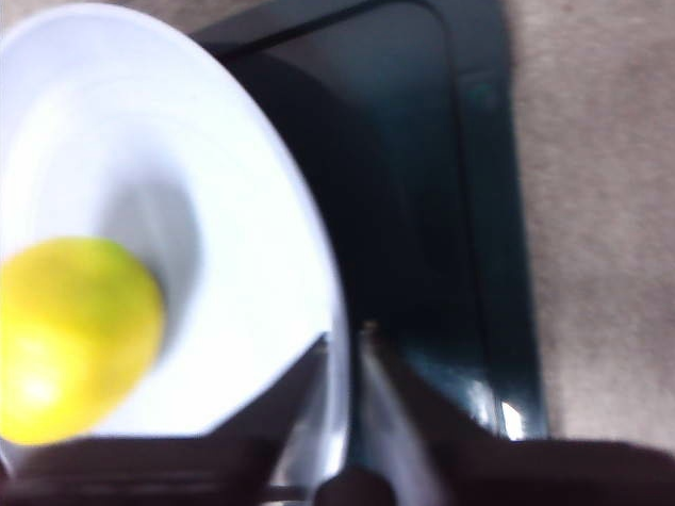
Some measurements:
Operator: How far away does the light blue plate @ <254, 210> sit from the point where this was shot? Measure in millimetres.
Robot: 152 millimeters
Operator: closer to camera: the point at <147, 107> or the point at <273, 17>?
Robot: the point at <273, 17>
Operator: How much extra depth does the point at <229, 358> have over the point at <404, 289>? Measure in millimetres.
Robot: 34 millimeters
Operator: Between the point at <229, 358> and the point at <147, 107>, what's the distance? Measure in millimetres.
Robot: 91 millimeters
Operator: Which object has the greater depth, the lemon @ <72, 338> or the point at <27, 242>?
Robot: the point at <27, 242>
